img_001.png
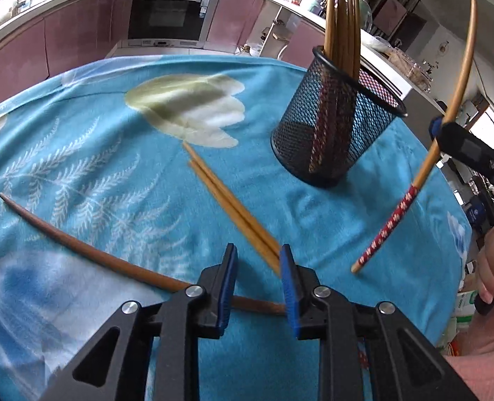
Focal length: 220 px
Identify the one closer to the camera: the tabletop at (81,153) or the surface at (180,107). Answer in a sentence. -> From the camera's viewpoint, the closer of the tabletop at (81,153) and the surface at (180,107) is the tabletop at (81,153).
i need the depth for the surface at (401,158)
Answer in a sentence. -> The depth of the surface at (401,158) is 11.1 inches.
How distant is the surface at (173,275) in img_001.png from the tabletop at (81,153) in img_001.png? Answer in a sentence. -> distance from the tabletop at (81,153) in img_001.png to the surface at (173,275) in img_001.png is roughly 4.5 inches
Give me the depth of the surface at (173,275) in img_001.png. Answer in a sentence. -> The depth of the surface at (173,275) in img_001.png is 4.4 inches.
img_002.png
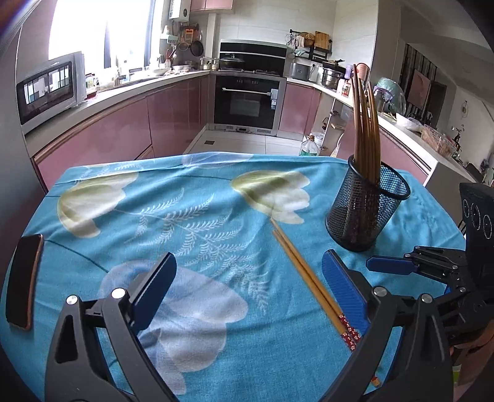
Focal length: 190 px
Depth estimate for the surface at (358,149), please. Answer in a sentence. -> From the lens, the surface at (358,149) is about 8.0 inches away.
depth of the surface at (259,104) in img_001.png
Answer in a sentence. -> Looking through the camera, the surface at (259,104) in img_001.png is about 8.6 inches away.
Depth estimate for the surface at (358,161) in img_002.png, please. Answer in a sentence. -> Measured from the camera, the surface at (358,161) in img_002.png is 8.0 inches away.
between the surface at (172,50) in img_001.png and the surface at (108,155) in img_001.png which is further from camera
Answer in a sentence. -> Measured from the camera, the farther of the surface at (172,50) in img_001.png and the surface at (108,155) in img_001.png is the surface at (172,50) in img_001.png.
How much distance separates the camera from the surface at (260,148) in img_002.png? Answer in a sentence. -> The range from the camera to the surface at (260,148) in img_002.png is 81.1 inches.
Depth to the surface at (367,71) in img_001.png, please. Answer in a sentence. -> The surface at (367,71) in img_001.png has a depth from the camera of 6.0 inches.
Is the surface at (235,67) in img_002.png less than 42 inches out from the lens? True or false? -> false
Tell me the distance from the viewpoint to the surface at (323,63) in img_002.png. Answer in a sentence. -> The distance between the lens and the surface at (323,63) in img_002.png is 60.9 inches.
